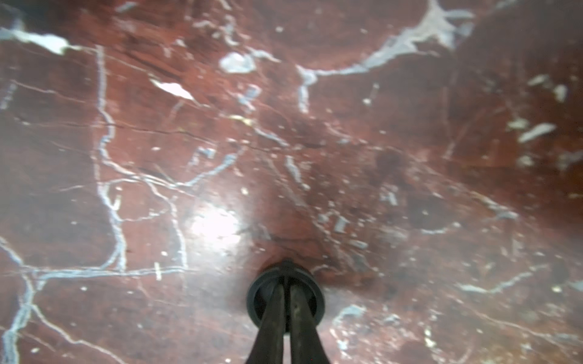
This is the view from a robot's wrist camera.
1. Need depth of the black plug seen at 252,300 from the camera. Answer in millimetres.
97 mm
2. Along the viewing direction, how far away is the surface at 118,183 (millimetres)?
91 mm
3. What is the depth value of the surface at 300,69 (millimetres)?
79 mm
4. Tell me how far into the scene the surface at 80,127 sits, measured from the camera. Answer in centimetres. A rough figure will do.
9 cm
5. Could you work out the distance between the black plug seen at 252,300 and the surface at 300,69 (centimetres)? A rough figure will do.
10 cm
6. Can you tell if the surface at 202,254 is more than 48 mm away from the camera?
yes
